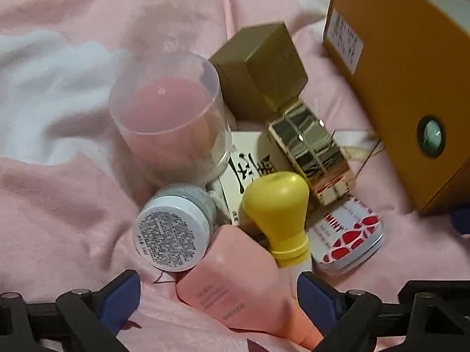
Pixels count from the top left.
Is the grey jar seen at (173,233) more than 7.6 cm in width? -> No.
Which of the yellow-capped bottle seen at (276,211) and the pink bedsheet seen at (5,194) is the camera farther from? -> The yellow-capped bottle.
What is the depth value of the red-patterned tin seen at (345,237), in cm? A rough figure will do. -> 18 cm.
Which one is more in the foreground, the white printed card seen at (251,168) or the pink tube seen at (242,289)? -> The pink tube.
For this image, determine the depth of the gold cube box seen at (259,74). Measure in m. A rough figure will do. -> 0.21 m.
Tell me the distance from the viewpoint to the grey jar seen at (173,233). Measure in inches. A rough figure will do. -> 6 in.
